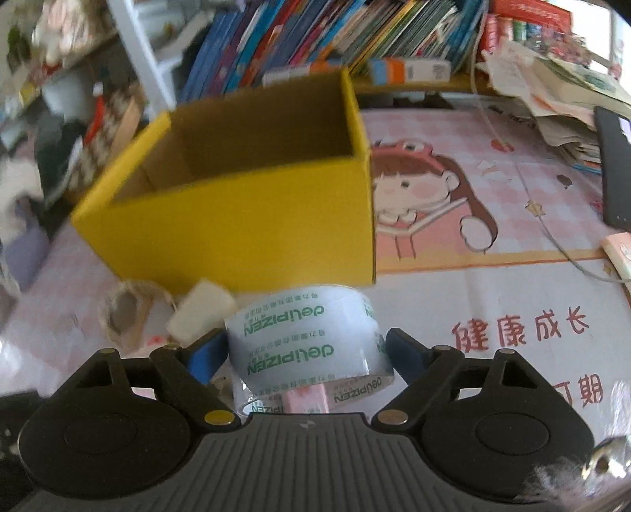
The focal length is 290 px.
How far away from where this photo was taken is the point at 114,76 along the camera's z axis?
644 millimetres

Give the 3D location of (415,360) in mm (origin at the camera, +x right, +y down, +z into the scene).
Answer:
(41, 37, 101)

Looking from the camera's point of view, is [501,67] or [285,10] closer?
[501,67]

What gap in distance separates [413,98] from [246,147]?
0.33m

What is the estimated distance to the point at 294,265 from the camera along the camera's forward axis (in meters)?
0.21

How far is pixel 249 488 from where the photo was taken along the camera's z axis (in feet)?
0.12

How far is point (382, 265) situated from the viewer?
9.59 inches

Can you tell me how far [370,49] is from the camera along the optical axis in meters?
0.43

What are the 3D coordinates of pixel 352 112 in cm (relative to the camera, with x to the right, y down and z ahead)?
(3.4, -11.0, 19.4)

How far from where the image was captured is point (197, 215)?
0.18m

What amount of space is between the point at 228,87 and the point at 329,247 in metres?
0.50

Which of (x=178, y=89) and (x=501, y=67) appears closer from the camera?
(x=501, y=67)

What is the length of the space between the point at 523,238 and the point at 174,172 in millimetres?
410

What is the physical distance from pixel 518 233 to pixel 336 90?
0.25 metres

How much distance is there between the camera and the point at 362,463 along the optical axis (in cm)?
4.2

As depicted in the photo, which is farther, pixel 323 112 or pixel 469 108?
pixel 469 108

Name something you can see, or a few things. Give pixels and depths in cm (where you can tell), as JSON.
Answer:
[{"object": "thin cable", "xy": [557, 245]}, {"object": "black phone", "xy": [613, 173]}, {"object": "white block", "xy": [201, 310], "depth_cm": 20.2}, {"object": "beige wristwatch", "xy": [126, 310], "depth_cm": 23.9}, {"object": "open yellow cardboard box", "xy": [245, 212], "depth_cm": 17.5}, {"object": "pink eraser", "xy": [305, 401]}]

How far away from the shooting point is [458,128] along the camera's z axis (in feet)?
1.21
